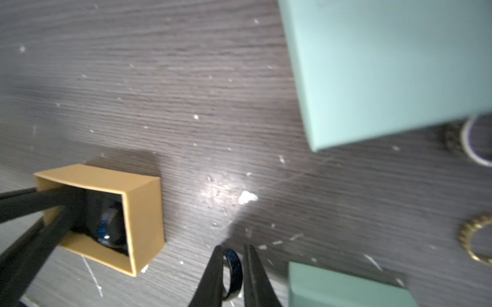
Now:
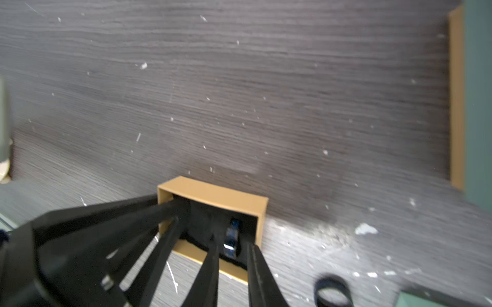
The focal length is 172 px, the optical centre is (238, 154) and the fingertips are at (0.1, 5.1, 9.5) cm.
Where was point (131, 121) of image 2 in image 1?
[24, 114]
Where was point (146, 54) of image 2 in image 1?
[22, 36]
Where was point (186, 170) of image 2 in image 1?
[82, 159]
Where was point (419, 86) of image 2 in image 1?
[262, 25]
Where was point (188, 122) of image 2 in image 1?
[72, 106]
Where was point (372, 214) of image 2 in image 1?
[250, 179]
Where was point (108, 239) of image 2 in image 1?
out of view
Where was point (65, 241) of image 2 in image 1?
out of view
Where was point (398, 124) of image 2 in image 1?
[252, 72]
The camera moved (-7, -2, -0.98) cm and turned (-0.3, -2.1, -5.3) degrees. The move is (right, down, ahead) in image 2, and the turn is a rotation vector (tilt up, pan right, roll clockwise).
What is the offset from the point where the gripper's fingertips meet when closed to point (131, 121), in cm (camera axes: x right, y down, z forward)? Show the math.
In image 1: (24, 114)
Lens distortion: small
With the camera's turn undone = (24, 114) rotated by (0.3, 2.1, 5.3) degrees = (43, 96)
Disparity in x = 43 - 131 = -88 px
Pixels from centre = 43 - 238 = -195 px
Depth = (focal length · move right - pixels from centre · move ahead) / disparity = (172 · (-7) - (-195) · (-0.98)) / (-88) = (-1204 - 191.1) / (-88) = -1395.1 / (-88) = 15.9 cm
Right of the camera ≈ -9.9 cm
Down from the camera ≈ -2.8 cm
From the fingertips = (right, down, depth) - fingertips = (-9.9, -2.8, 15.9) - (0.1, 5.1, 9.5) = (-10.0, -7.9, 6.4) cm
Would closing now pinch that exact spot? no
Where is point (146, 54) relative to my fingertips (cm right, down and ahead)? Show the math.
In image 1: (22, 36)
Lens distortion: small
With the camera's turn undone = (22, 36) rotated by (0.3, 2.1, 5.3) degrees = (48, 21)
Disparity in x = 48 - 146 = -98 px
Pixels from centre = 48 - 238 = -190 px
Depth = (focal length · move right - pixels from centre · move ahead) / disparity = (172 · (-7) - (-190) · (-0.98)) / (-98) = (-1204 - 186.2) / (-98) = -1390.2 / (-98) = 14.2 cm
Right of the camera ≈ -7.6 cm
Down from the camera ≈ -7.7 cm
From the fingertips = (right, down, depth) - fingertips = (-7.6, -7.7, 14.2) - (0.1, 5.1, 9.5) = (-7.7, -12.8, 4.7) cm
Would closing now pinch that exact spot? no
